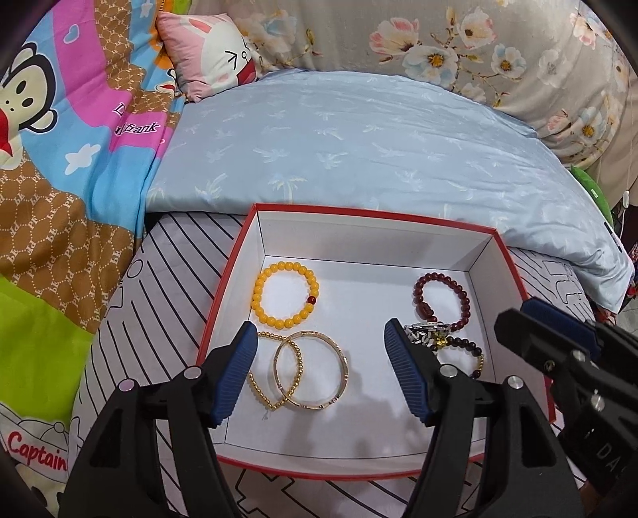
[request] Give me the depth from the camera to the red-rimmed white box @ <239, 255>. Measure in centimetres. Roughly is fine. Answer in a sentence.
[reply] From the viewpoint of this photo, the red-rimmed white box @ <239, 255> is 17 centimeters away.
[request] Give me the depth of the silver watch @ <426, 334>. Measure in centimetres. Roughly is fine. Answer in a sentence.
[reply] From the viewpoint of this photo, the silver watch @ <426, 334> is 18 centimeters away.
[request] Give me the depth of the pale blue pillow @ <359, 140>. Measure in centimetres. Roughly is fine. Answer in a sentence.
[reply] From the viewpoint of this photo, the pale blue pillow @ <359, 140> is 35 centimeters away.
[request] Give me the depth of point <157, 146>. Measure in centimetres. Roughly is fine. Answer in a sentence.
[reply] From the viewpoint of this photo, point <157, 146> is 29 centimeters away.
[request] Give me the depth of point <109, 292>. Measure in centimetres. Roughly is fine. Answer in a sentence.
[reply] From the viewpoint of this photo, point <109, 292> is 21 centimeters away.
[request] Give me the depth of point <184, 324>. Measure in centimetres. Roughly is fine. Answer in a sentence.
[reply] From the viewpoint of this photo, point <184, 324> is 19 centimeters away.
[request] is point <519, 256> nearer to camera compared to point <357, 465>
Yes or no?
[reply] No
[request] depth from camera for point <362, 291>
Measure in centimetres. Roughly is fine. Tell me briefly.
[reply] Along the camera's viewing axis, point <362, 291> is 22 centimeters out.
